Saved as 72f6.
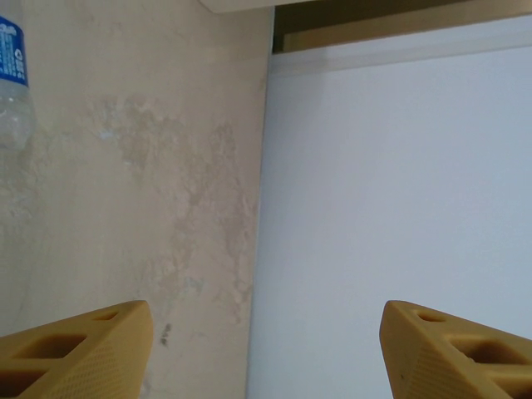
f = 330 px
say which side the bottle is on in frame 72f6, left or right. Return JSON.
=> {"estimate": "left"}
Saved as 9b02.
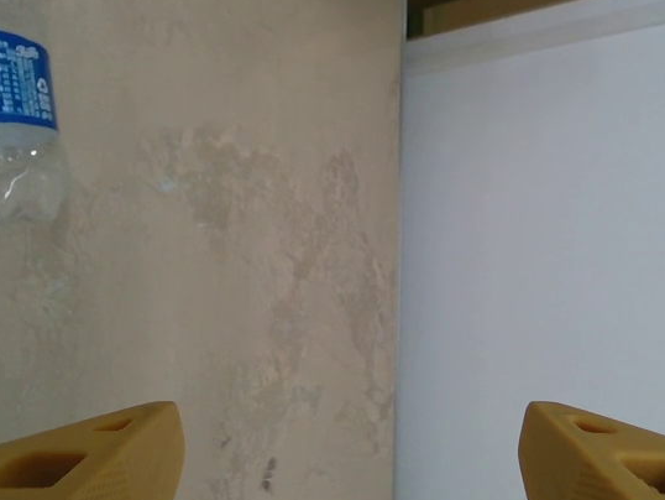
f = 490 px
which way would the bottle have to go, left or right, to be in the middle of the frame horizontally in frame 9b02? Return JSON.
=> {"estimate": "right"}
